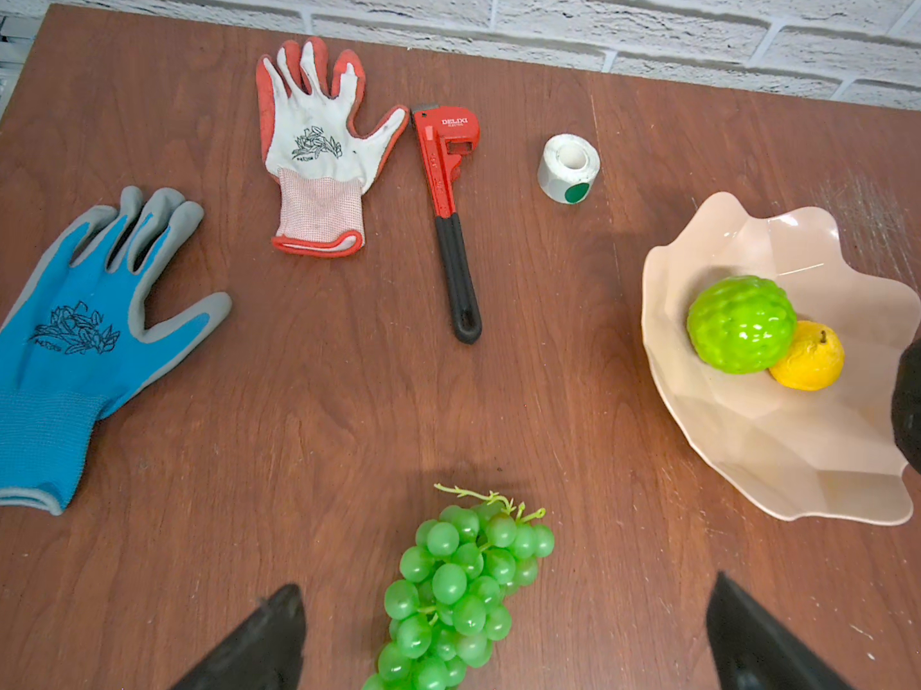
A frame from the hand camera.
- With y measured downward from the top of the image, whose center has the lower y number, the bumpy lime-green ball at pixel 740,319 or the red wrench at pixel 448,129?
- The red wrench.
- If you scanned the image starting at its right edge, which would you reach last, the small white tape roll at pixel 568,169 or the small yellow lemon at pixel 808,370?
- The small white tape roll.
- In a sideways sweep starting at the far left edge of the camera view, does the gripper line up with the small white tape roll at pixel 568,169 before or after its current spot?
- After.
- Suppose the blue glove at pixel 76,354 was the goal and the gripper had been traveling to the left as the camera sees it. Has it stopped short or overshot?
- Stopped short.
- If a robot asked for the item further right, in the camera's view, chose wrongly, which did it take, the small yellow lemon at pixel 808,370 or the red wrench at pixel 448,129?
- The red wrench.
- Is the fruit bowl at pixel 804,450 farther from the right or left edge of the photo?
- Left.
